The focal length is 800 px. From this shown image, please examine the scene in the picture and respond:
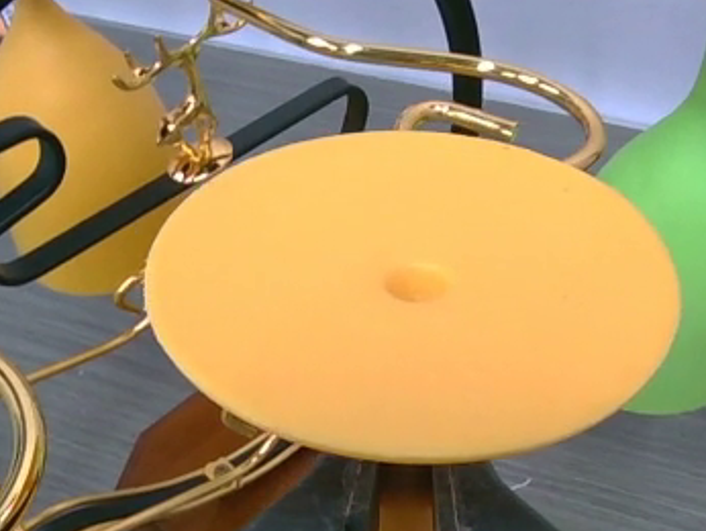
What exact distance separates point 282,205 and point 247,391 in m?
0.038

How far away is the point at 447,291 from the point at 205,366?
35 millimetres

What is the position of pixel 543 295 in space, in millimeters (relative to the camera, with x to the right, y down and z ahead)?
(27, 4, 111)

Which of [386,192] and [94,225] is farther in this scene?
[94,225]

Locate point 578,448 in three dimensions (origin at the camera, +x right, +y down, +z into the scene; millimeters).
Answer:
(117, 95, 403)

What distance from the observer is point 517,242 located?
0.395 feet

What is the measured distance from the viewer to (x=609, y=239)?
12.0 cm

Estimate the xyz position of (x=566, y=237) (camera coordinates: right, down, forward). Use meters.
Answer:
(0.033, -0.004, 0.121)

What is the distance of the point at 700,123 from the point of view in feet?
0.858

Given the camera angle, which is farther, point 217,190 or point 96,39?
point 96,39

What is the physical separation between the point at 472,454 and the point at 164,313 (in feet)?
0.144

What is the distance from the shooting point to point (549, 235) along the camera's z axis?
0.398 ft

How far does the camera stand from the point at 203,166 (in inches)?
10.64

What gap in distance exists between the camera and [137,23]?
758 mm

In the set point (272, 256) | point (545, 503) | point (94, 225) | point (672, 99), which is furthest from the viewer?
point (672, 99)

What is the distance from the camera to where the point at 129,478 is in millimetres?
407

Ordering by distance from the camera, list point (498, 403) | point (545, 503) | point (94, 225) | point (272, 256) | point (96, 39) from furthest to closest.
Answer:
point (545, 503), point (96, 39), point (94, 225), point (272, 256), point (498, 403)

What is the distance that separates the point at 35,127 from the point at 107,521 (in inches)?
6.68

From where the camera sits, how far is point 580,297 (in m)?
0.111

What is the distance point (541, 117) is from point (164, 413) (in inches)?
13.68

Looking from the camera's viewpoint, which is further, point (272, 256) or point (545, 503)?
point (545, 503)

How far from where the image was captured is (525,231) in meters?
0.122
